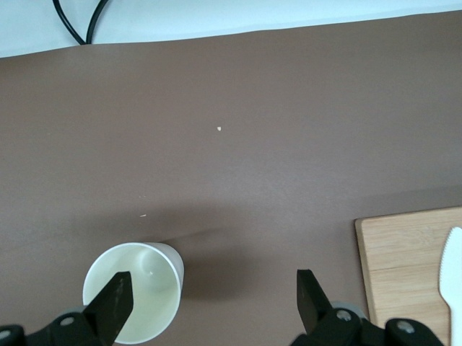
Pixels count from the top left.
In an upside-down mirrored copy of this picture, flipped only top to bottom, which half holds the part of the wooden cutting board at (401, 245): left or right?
right
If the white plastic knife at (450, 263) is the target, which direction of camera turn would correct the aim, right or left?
right
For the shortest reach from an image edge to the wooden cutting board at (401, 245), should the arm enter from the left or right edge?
right
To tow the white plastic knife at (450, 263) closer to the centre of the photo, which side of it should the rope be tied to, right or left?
left
